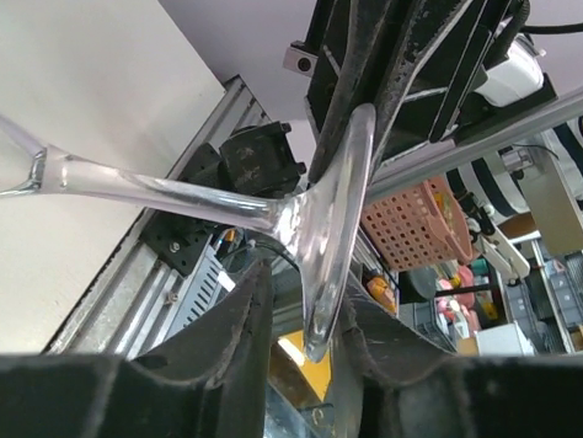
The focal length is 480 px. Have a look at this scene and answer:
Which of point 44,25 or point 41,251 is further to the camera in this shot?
point 44,25

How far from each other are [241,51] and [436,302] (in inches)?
126.99

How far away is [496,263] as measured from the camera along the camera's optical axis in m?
1.462

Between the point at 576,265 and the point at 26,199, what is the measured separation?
4528 millimetres

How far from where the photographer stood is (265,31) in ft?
2.471

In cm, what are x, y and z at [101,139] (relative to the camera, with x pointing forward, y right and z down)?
(50.4, -19.9, -8.3)

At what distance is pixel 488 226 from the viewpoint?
141.0cm

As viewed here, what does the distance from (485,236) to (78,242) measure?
4.117ft

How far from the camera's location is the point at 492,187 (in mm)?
1322

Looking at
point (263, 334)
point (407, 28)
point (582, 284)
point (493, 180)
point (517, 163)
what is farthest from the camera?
point (582, 284)

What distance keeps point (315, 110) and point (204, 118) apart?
52.0 centimetres

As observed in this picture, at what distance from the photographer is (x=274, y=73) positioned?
0.794 m

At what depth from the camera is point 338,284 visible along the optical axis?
11.2 cm

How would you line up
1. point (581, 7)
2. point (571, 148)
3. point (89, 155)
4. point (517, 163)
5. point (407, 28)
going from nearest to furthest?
point (407, 28) < point (89, 155) < point (581, 7) < point (571, 148) < point (517, 163)

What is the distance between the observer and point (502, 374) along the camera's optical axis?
0.033 metres

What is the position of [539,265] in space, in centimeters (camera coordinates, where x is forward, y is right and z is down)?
(417.3, 220.0, 40.9)

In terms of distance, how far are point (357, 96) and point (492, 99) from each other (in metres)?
0.407

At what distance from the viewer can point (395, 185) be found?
0.862 m

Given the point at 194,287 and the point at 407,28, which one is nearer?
the point at 407,28

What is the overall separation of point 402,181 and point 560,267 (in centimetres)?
393.3

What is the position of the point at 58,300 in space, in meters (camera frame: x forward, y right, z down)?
(0.400, -0.192, 0.067)

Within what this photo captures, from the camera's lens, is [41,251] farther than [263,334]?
Yes

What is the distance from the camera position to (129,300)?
460 millimetres
